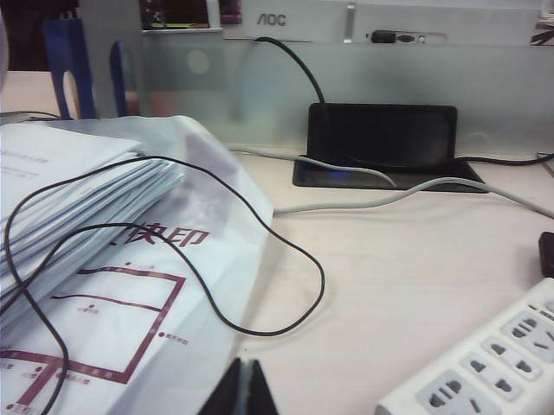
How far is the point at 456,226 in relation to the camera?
450 mm

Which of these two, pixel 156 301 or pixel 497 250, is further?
pixel 497 250

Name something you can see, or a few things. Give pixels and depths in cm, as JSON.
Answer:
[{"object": "power strip", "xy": [485, 367], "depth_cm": 24.0}]

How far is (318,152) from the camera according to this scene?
2.025 feet

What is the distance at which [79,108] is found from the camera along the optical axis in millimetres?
499

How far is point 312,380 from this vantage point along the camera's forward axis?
272 mm

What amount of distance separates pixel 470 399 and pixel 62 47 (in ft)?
1.761

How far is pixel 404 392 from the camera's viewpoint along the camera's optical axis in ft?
0.741

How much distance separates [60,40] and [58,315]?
0.348 m

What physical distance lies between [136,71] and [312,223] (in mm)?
368

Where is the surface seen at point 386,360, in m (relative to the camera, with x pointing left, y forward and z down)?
(-0.075, 0.288, 0.111)

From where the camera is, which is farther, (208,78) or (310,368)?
(208,78)

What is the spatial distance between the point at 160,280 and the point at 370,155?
0.398 meters

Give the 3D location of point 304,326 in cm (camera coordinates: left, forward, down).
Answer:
(-1.6, 31.6, 9.5)

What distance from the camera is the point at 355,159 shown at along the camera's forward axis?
0.606m

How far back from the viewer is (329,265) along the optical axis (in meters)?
0.385

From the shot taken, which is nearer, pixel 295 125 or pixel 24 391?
pixel 24 391

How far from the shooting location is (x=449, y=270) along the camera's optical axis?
381mm
